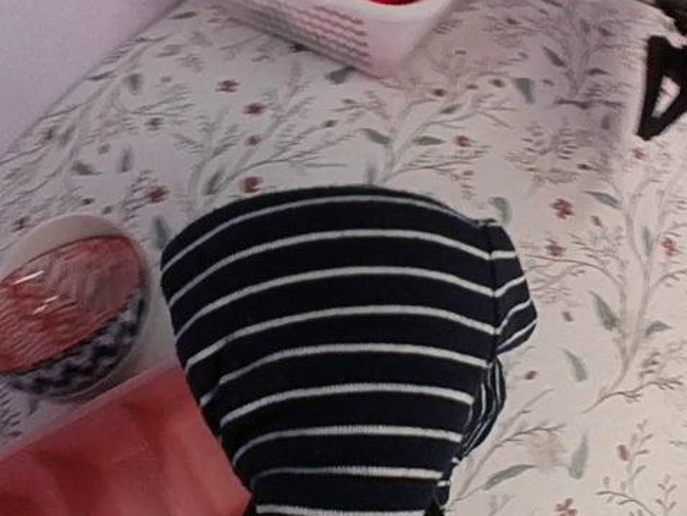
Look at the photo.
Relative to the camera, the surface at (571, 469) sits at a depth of 264mm.
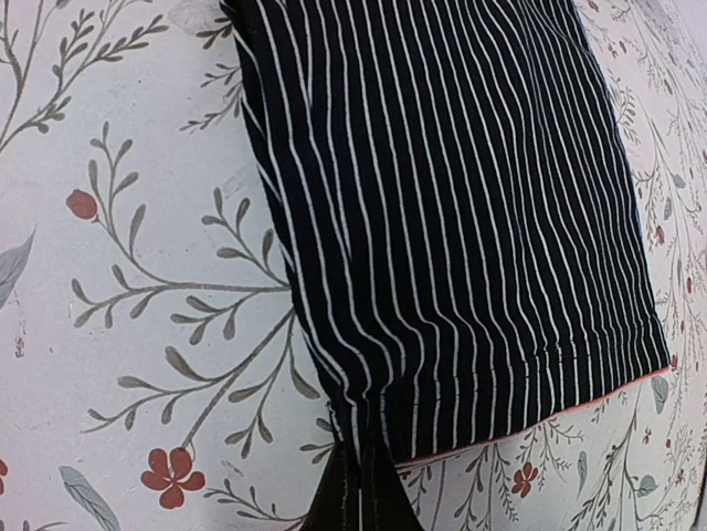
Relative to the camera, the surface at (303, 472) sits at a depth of 94mm.
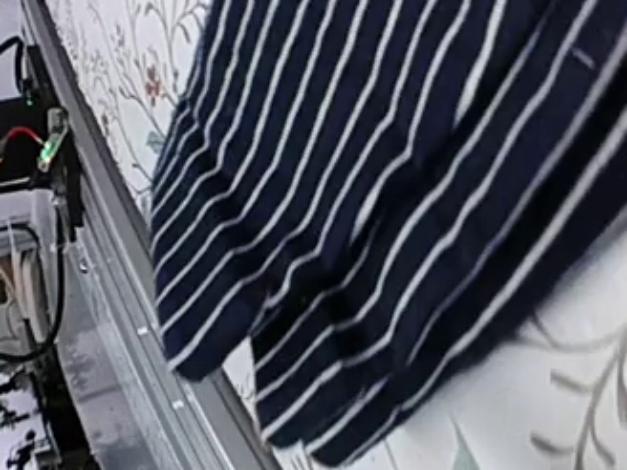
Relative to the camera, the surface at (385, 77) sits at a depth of 101mm.
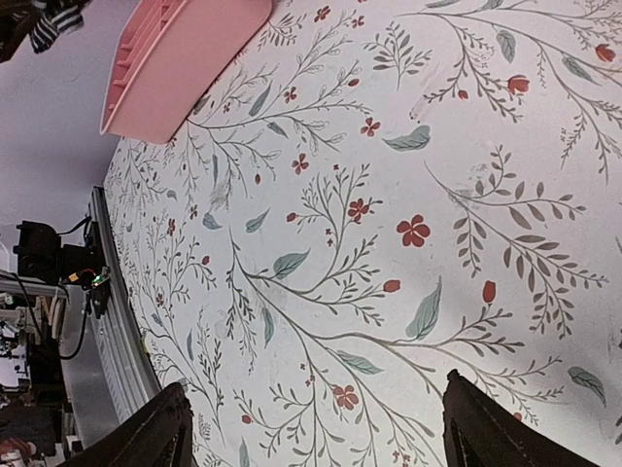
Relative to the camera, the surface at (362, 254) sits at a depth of 175mm.
